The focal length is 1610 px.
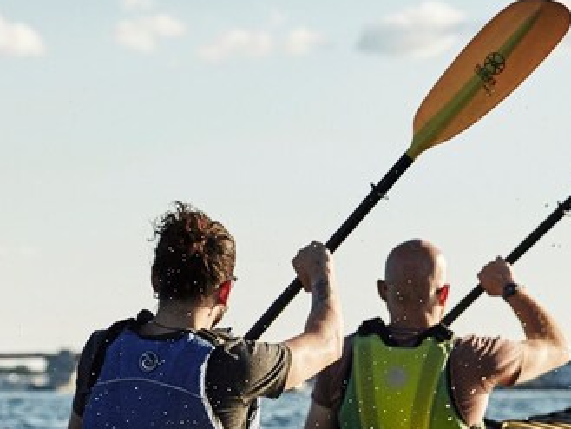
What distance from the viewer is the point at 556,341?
25.7 ft

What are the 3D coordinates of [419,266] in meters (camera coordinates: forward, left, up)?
(7.58, -0.63, -0.25)

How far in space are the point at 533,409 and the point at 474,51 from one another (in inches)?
1769

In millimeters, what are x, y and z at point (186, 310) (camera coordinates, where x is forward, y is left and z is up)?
(5830, 357, -346)

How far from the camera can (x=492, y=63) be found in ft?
31.1

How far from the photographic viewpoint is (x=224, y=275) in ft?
19.2

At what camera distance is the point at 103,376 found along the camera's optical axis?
19.3 ft

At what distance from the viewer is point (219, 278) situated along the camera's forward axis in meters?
5.81

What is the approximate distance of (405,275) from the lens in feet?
24.9

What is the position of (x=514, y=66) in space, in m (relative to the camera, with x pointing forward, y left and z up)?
(9.49, -1.34, 0.86)

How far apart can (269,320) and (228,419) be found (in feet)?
6.66

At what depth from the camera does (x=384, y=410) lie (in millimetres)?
7755

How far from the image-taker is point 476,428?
8283 millimetres

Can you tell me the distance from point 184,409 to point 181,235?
66 centimetres

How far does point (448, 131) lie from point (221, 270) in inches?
146

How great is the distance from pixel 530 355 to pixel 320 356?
2037mm

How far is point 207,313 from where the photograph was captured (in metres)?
5.89

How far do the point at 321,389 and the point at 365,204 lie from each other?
1067 millimetres
